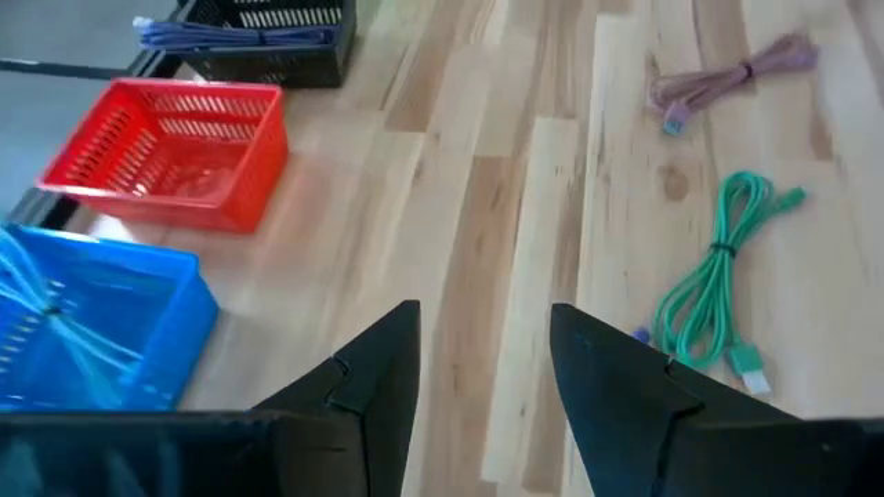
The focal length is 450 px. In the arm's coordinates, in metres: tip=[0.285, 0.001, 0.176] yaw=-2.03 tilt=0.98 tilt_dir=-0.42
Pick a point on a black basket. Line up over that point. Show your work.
Black basket: pixel (293, 66)
Spot straight below the gripper: (481, 468)
Gap right in the image: about -0.152 m
Gap up in the image: about 0.315 m
Image right, in the arm's axes = (cos(yaw), sin(yaw)) = (cos(-2.03), sin(-2.03)) = (-0.443, -0.896)
Image up, in the arm's axes = (-sin(yaw), cos(yaw)) = (0.896, -0.443)
Move = gap right * image right + gap up * image up = -0.152 * (-0.443, -0.896) + 0.315 * (0.896, -0.443) = (0.350, -0.003) m
Target = tip + move = (0.285, 0.001) + (0.350, -0.003) = (0.635, -0.002) m
Distance to move = sqrt(0.350^2 + (-0.003)^2) = 0.350 m
Lined up to begin with (within 0.02 m)? 0.350 >= 0.02, so no
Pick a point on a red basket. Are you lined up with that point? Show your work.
Red basket: pixel (170, 159)
Spot straight below the gripper: (481, 468)
Gap right in the image: about -0.262 m
Gap up in the image: about 0.246 m
Image right, in the arm's axes = (cos(yaw), sin(yaw)) = (cos(-2.03), sin(-2.03)) = (-0.443, -0.896)
Image up, in the arm's axes = (-sin(yaw), cos(yaw)) = (0.896, -0.443)
Move = gap right * image right + gap up * image up = -0.262 * (-0.443, -0.896) + 0.246 * (0.896, -0.443) = (0.336, 0.126) m
Target = tip + move = (0.285, 0.001) + (0.336, 0.126) = (0.621, 0.127) m
Distance to move = sqrt(0.336^2 + 0.126^2) = 0.359 m
Lined up (within 0.02 m)? 0.359 >= 0.02, so no
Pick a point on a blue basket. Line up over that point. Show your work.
Blue basket: pixel (130, 289)
Spot straight below the gripper: (481, 468)
Gap right in the image: about -0.249 m
Gap up in the image: about 0.117 m
Image right, in the arm's axes = (cos(yaw), sin(yaw)) = (cos(-2.03), sin(-2.03)) = (-0.443, -0.896)
Image up, in the arm's axes = (-sin(yaw), cos(yaw)) = (0.896, -0.443)
Move = gap right * image right + gap up * image up = -0.249 * (-0.443, -0.896) + 0.117 * (0.896, -0.443) = (0.215, 0.171) m
Target = tip + move = (0.285, 0.001) + (0.215, 0.171) = (0.500, 0.172) m
Distance to move = sqrt(0.215^2 + 0.171^2) = 0.275 m
Lined up to begin with (within 0.02 m)? 0.275 >= 0.02, so no
